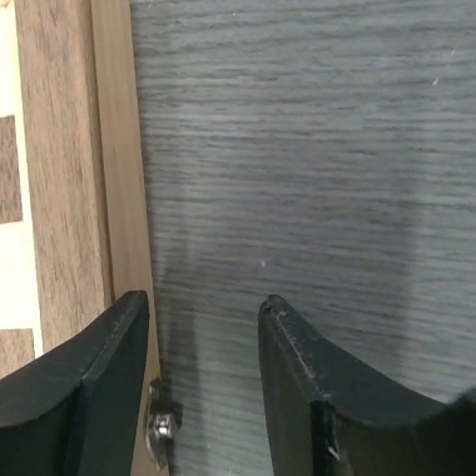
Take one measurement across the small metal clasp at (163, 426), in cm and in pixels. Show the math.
Physical span ~ 2.1 cm
Edges: (161, 469), (166, 392)
Span in the image = sqrt((166 - 161)**2 + (469 - 392)**2) = 77 px
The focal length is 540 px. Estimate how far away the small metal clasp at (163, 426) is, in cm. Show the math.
Distance from the camera = focal length * physical span / span in the image = 540 * 2.1 / 77 = 14.7 cm
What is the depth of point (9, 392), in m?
0.08
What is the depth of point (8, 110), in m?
0.15
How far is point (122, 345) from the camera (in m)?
0.11
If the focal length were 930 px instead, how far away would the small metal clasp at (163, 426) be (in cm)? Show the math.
Distance from the camera = focal length * physical span / span in the image = 930 * 2.1 / 77 = 25.4 cm
